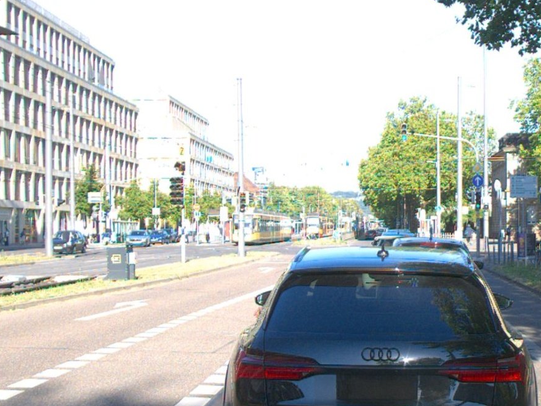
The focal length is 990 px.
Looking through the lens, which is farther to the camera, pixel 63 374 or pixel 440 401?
pixel 63 374

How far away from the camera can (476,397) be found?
503cm

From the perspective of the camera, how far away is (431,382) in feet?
16.8

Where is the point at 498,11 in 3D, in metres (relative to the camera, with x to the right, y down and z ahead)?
(4.98, -4.01, 21.49)

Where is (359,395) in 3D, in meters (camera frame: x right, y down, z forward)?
(0.46, 0.96, 5.16)

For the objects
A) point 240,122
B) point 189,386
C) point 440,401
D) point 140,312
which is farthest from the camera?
point 240,122

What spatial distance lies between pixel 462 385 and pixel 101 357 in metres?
7.77

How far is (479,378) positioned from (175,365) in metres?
6.84

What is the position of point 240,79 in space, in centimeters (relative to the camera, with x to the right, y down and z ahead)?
(-145, -591, 5099)

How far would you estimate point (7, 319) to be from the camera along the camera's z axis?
1715 centimetres

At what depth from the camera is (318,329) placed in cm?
524

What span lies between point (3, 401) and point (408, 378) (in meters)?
5.01

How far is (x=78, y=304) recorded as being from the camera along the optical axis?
803 inches

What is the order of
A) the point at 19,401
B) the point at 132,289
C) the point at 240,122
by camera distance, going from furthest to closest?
the point at 240,122 → the point at 132,289 → the point at 19,401

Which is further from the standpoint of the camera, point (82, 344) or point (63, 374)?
point (82, 344)

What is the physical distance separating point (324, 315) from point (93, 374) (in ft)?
19.7

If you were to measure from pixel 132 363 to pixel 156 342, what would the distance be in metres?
2.27

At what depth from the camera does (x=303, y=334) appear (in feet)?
17.3

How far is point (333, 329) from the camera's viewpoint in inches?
205

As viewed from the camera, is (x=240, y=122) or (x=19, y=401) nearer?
(x=19, y=401)

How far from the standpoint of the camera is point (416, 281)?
18.4 ft

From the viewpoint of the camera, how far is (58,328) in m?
15.9

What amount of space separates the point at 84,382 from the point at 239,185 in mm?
40322
